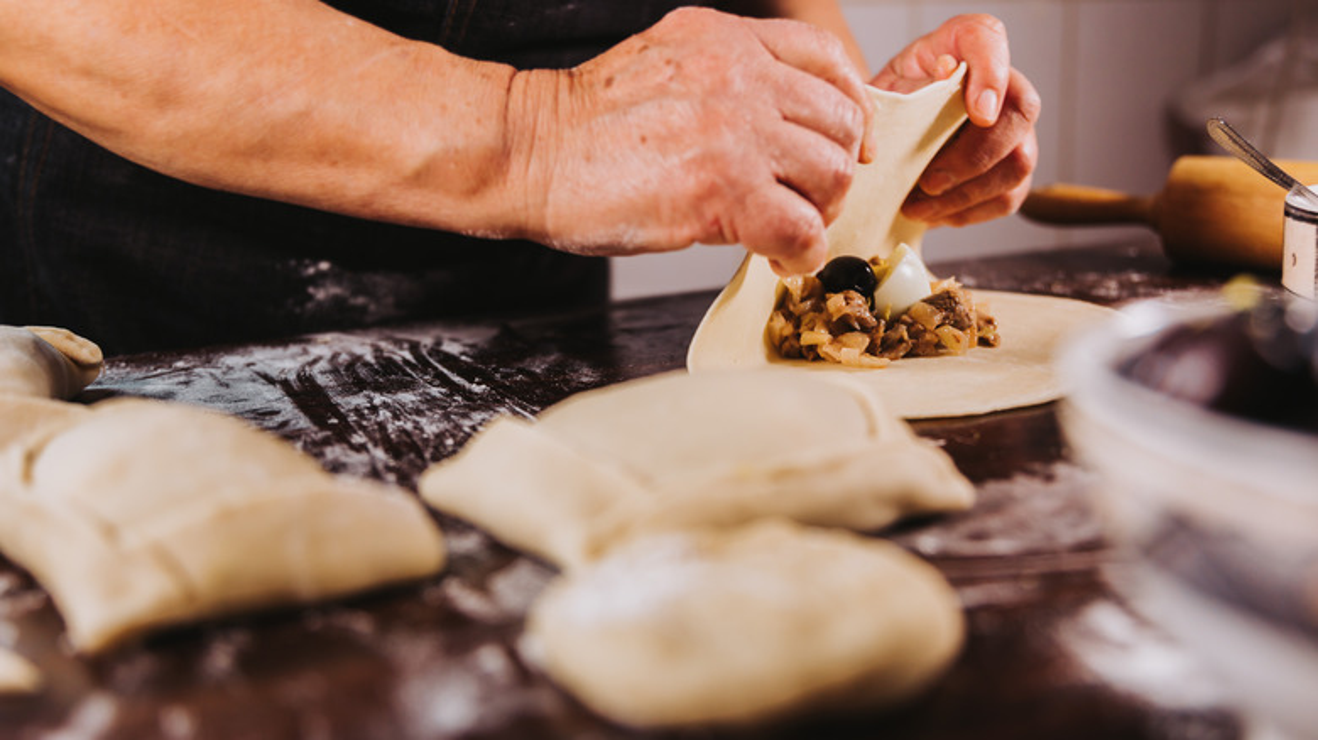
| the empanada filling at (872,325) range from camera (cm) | 59.8 |
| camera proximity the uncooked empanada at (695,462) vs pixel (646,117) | uncooked empanada at (695,462) |
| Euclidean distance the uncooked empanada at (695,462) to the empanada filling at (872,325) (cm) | 21.0 |
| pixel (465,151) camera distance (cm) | 52.1 |
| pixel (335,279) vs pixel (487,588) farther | pixel (335,279) |
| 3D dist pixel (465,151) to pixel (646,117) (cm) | 6.3 |
